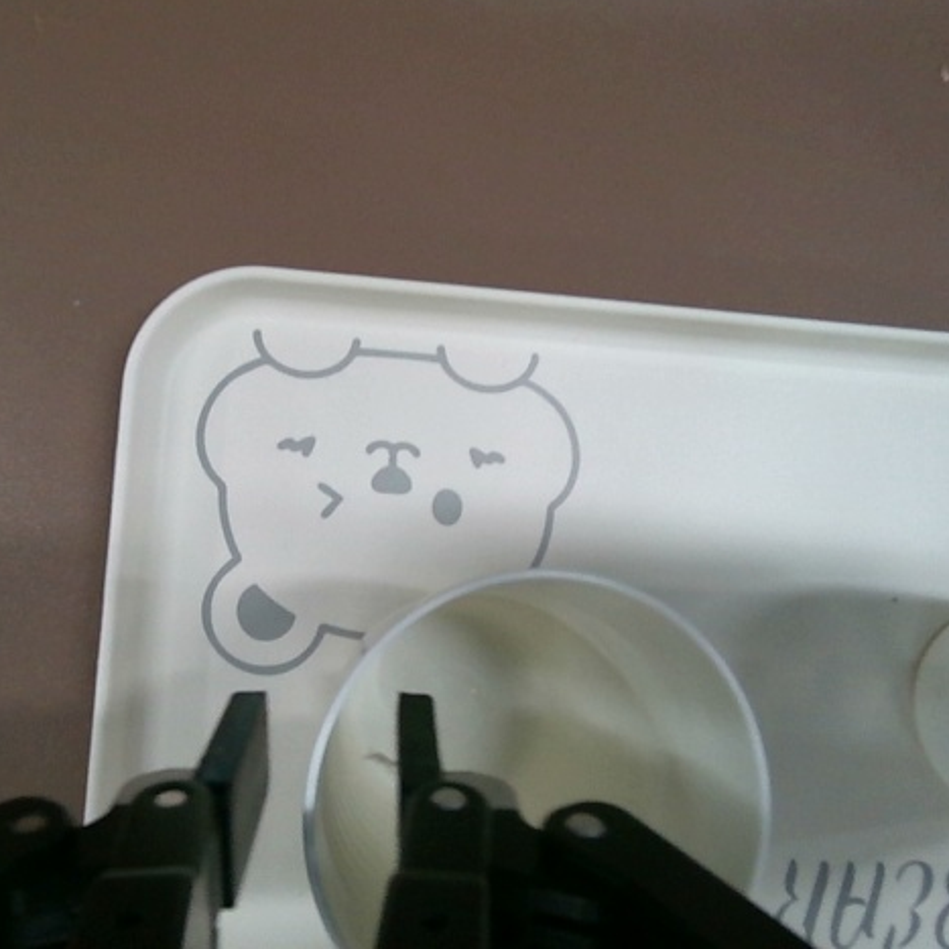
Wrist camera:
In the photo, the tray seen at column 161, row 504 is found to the left of the gripper.
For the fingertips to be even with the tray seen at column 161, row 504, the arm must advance 0.04m.
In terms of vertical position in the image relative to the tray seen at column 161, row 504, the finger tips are further down.
